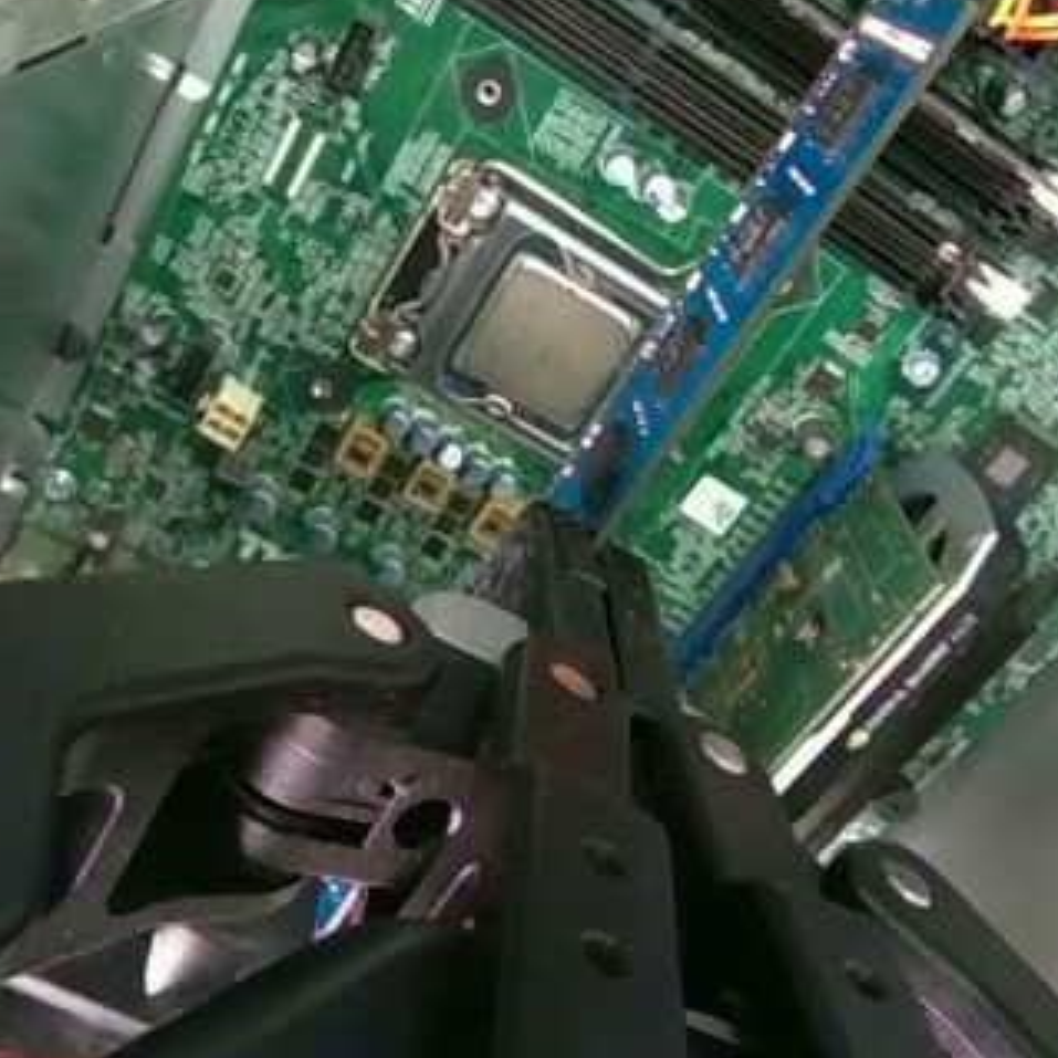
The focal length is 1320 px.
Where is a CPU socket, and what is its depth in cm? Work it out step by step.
Position in the image: (515, 310)
Edges: (464, 402), (572, 209)
Size in the image = √((572 - 464)² + (402 - 209)²) = 221 px
Actual size ≈ 4.8 cm
Distance from the camera = focal length · actual size / size in the image = 1320 · 4.8 / 221 = 28.7 cm
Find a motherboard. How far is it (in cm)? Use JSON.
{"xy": [492, 111], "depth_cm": 27.4}
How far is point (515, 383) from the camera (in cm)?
29.9
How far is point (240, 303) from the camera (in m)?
0.30
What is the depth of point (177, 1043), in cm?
7.4
